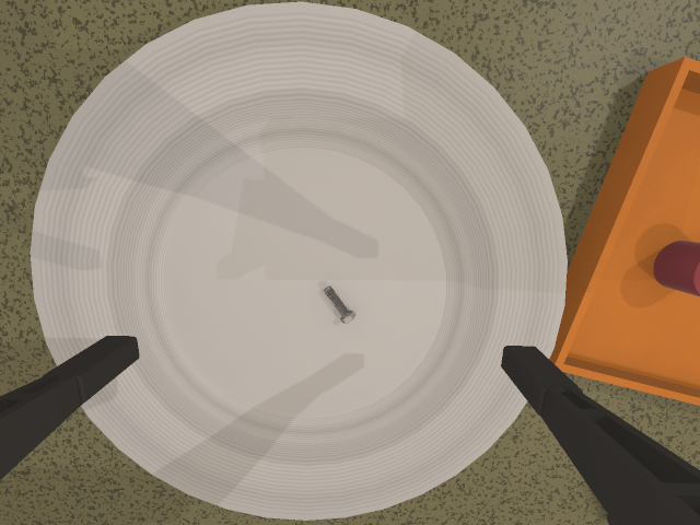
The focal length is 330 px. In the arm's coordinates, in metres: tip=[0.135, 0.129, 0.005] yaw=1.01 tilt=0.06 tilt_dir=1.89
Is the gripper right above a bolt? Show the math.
Bolt: pixel (339, 305)
Spot straight below the gripper: (327, 296)
Offset right in the image ≈ 0.006 m
Offset up in the image ≈ -0.002 m
Image right, in the arm's axes = (cos(yaw), sin(yaw)) = (cos(1.01), sin(1.01)) = (0.532, 0.847)
Image up, in the arm's axes = (-sin(yaw), cos(yaw)) = (-0.847, 0.532)
Move = offset right * image right + offset up * image up = 0.006 * (0.532, 0.847) + (-0.002) * (-0.847, 0.532) = (0.005, 0.004) m
Target = tip + move = (0.135, 0.129) + (0.005, 0.004) = (0.140, 0.133) m
Distance to move = sqrt(0.005^2 + 0.004^2) = 0.006 m
Lined up (within 0.02 m)? 0.006 < 0.02, so yes
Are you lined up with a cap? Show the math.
Cap: pixel (679, 267)
Spot straight below the gripper: (327, 296)
Offset right in the image ≈ 0.147 m
Offset up in the image ≈ 0.018 m
Image right, in the arm's axes = (cos(yaw), sin(yaw)) = (cos(1.01), sin(1.01)) = (0.532, 0.847)
Image up, in the arm's axes = (-sin(yaw), cos(yaw)) = (-0.847, 0.532)
Move = offset right * image right + offset up * image up = 0.147 * (0.532, 0.847) + 0.018 * (-0.847, 0.532) = (0.063, 0.134) m
Target = tip + move = (0.135, 0.129) + (0.063, 0.134) = (0.198, 0.263) m
Distance to move = sqrt(0.063^2 + 0.134^2) = 0.148 m
Lined up (within 0.02 m)? 0.148 >= 0.02, so no
